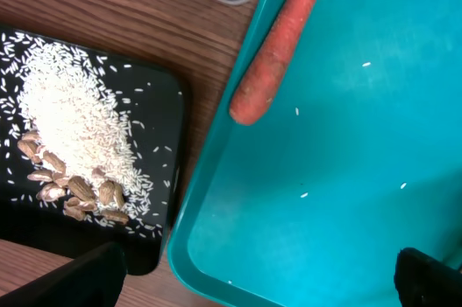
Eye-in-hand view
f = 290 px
Which way should the camera pan to bring the teal tray at (421,119) to the centre of the view, right or left?

right

Were the teal tray at (421,119) exchanged with an item placed at the very middle of the picture, in which direction, right or left, would the item be carried?

right

